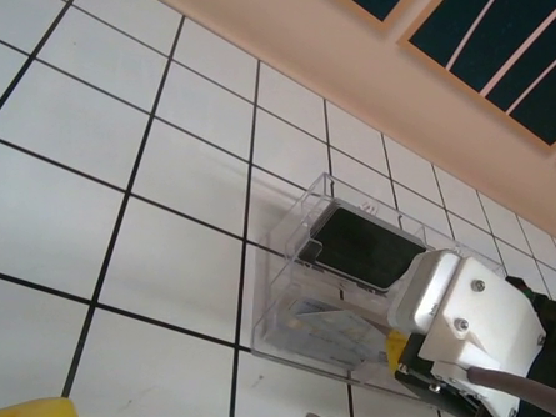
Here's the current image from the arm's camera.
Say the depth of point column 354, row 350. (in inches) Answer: 14.6 in
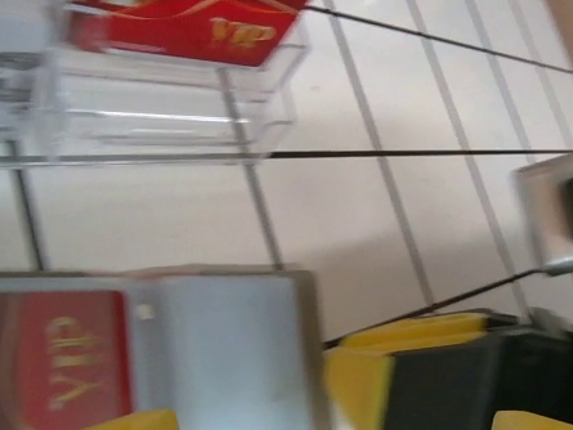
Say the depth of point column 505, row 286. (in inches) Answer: 13.6 in
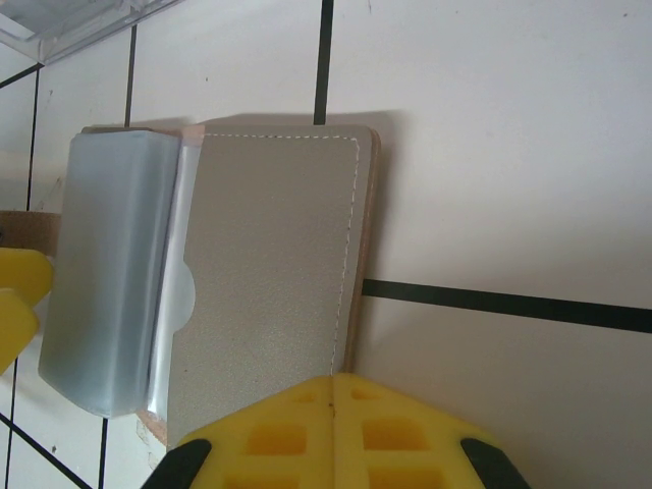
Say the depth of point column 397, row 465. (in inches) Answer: 2.3 in
